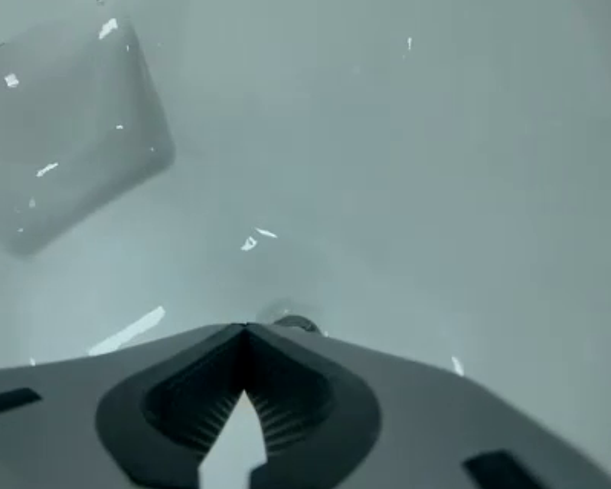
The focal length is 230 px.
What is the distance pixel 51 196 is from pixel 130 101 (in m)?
0.273

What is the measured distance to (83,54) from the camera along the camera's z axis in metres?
0.230

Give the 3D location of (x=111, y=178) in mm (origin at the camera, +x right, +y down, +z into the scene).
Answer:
(-396, -128, 351)

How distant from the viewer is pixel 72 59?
219 millimetres

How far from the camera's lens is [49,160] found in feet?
0.879

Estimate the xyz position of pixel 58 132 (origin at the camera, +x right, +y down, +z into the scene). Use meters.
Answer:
(-0.494, -0.219, 0.262)

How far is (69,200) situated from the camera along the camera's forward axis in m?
0.303

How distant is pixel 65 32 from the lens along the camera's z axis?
0.589ft

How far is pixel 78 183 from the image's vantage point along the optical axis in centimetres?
31.5

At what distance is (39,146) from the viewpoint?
0.242 meters

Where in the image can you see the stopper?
(290, 324)

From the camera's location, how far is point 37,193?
26.6cm
